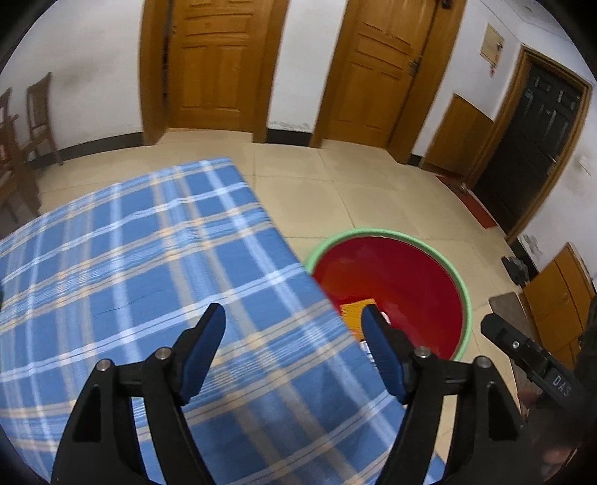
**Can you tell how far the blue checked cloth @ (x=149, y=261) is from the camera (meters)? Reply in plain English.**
I'd estimate 0.203 m.

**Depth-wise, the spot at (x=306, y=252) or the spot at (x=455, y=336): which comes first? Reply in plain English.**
That would be the spot at (x=455, y=336).

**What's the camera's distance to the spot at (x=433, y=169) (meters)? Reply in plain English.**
1.991 m, roughly.

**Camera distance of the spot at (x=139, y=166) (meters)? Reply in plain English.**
Its depth is about 1.208 m.

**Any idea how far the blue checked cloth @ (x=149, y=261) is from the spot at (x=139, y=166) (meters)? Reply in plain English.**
About 1.452 m.

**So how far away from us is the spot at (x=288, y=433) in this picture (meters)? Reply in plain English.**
0.129 m.

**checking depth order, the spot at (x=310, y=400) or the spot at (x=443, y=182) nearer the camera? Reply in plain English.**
The spot at (x=310, y=400), it seems.

